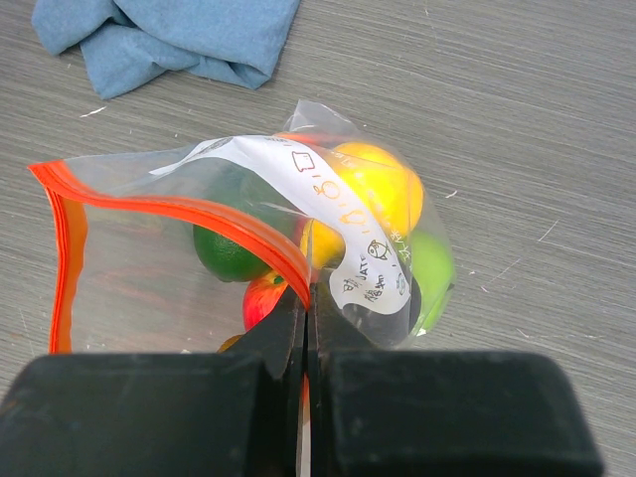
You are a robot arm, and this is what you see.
**Question:** Distance of the surface at (194, 16) from the lens (centimeters)? A rough figure will do.
**Answer:** 35 cm.

**Question:** Distance of the surface at (438, 256) from the lens (centimeters)? A rough figure will do.
**Answer:** 33 cm.

**Question:** is the camera less than 20 cm away from the surface at (311, 94)
Answer yes or no.
**Answer:** No.

